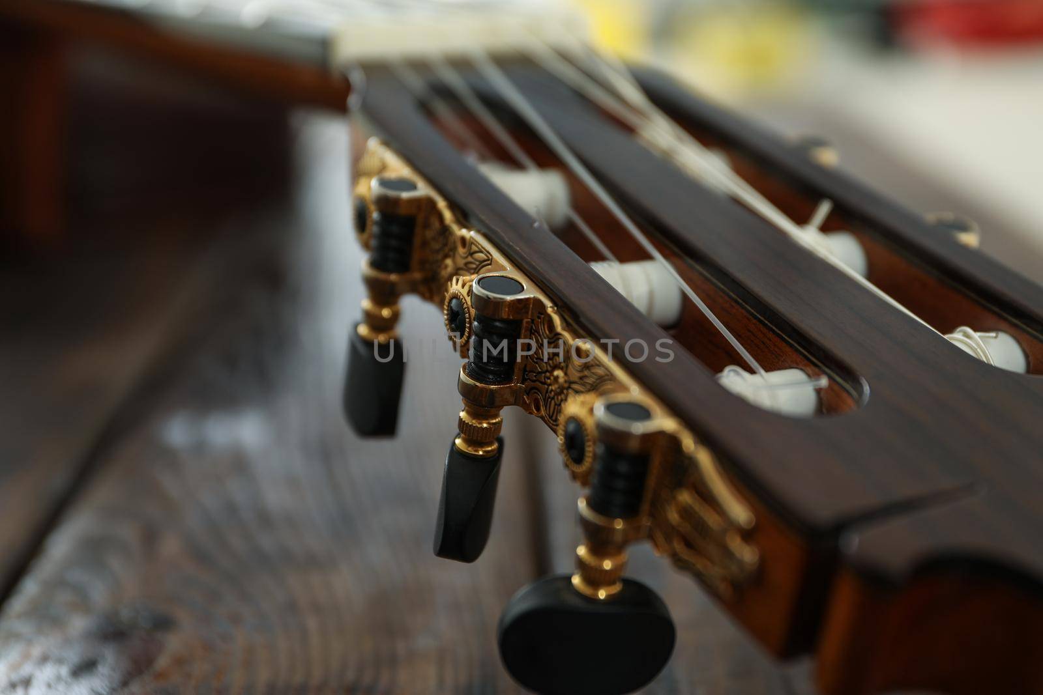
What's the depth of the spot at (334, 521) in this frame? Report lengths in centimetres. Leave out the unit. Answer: 36.1
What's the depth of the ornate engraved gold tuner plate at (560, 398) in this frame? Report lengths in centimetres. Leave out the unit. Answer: 23.1
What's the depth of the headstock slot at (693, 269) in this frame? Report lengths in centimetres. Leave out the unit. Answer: 26.0
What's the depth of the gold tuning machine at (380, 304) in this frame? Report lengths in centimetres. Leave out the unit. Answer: 27.4
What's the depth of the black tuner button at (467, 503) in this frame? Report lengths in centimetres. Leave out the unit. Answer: 25.0
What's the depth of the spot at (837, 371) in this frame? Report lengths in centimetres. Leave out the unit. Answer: 23.3
